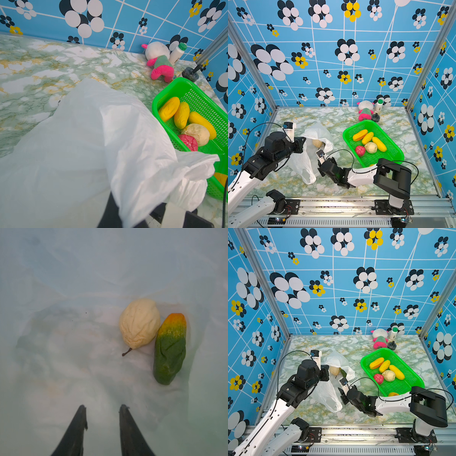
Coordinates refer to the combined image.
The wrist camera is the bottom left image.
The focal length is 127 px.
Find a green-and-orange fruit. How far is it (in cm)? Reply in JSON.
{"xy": [169, 350], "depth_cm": 19.3}
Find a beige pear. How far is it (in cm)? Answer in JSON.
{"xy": [138, 323], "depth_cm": 20.9}
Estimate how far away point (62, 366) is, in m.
0.218
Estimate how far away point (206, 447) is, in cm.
15.4
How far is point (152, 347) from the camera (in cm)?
24.0
